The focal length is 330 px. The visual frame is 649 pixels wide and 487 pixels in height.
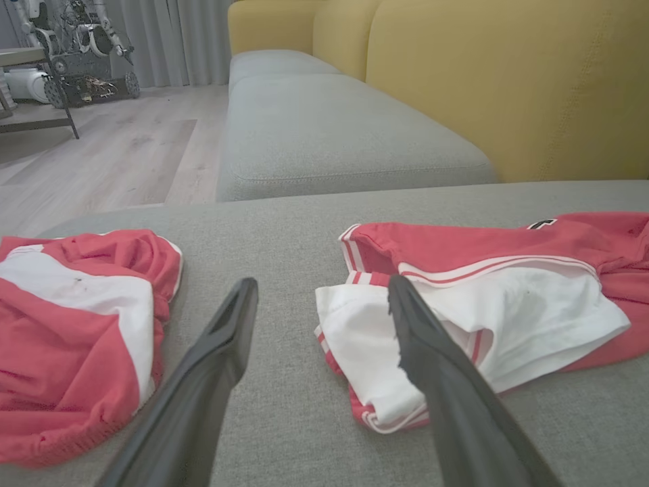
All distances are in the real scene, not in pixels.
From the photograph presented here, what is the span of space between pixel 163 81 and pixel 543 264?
386.0 cm

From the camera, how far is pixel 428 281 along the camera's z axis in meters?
0.23

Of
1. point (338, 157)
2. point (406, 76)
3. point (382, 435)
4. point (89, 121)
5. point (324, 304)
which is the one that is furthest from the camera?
point (89, 121)

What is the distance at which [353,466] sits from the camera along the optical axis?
16.7 centimetres

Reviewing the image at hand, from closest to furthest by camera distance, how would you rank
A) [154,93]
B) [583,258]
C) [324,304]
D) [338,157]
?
[324,304]
[583,258]
[338,157]
[154,93]

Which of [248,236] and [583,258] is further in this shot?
[248,236]

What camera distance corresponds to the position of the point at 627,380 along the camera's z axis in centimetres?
20.6

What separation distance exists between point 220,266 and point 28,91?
349.1 cm

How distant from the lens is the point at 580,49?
0.55 meters

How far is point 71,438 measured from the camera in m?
0.16

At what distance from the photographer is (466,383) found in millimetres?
67

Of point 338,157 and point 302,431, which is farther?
point 338,157

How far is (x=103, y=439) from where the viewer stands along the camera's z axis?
17.2 cm

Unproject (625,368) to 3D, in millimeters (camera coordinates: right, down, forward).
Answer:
(202, 84, 211)

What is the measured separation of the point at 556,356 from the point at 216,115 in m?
2.51

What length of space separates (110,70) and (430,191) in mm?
3267

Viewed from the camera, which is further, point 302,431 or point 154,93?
point 154,93

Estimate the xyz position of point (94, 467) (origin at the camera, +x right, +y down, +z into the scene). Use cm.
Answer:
(-12.2, 11.9, 16.4)

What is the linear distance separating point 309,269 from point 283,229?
0.265 feet

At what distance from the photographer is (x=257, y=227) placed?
0.36m

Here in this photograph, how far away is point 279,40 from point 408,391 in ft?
9.48

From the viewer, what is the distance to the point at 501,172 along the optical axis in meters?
0.73

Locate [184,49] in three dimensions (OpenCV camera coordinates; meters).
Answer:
(-1.343, -1.866, 3.177)
